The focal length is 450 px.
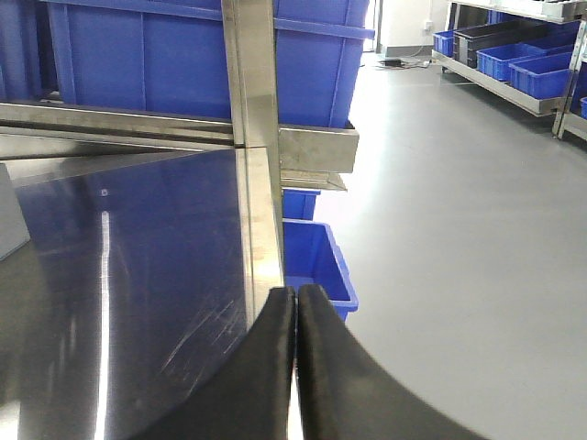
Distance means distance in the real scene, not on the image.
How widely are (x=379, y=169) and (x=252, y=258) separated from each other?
2153 millimetres

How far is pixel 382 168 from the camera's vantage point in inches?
98.35

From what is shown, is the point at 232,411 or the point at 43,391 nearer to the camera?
the point at 232,411

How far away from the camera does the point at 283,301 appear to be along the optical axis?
10.6cm

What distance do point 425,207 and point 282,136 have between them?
4.969 feet

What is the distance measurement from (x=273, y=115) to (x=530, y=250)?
149.4 centimetres

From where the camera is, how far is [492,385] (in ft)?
3.948

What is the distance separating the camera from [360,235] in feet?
6.177

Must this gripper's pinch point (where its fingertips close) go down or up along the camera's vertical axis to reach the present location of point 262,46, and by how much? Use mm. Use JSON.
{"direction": "up", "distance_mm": 235}

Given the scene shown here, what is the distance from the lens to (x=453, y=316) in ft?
4.711

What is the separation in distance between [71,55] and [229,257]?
452 millimetres

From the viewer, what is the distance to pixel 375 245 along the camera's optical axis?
71.25 inches

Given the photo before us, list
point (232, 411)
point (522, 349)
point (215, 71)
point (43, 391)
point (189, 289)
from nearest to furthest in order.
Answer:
point (232, 411)
point (43, 391)
point (189, 289)
point (215, 71)
point (522, 349)

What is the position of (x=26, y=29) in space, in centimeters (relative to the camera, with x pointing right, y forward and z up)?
(-38.0, 64.9, 25.1)

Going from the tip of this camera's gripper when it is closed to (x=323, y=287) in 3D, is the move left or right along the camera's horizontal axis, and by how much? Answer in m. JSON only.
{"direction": "right", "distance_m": 0.075}

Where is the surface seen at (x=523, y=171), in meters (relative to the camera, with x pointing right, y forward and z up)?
(1.202, 2.414, 0.183)

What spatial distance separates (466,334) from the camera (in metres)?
1.370

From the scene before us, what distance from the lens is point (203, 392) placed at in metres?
0.071

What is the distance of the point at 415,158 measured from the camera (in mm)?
2620

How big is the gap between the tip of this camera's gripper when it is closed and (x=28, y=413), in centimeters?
23.2

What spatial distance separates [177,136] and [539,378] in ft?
3.733

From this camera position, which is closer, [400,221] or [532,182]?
[400,221]

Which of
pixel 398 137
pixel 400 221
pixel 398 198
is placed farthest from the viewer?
pixel 398 137

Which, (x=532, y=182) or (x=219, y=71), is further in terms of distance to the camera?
(x=532, y=182)

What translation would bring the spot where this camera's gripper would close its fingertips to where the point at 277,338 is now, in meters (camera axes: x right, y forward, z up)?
(-0.003, -0.031, 0.004)

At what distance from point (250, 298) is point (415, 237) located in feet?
5.191

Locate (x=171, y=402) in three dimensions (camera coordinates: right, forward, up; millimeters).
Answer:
(-74, 275, -118)
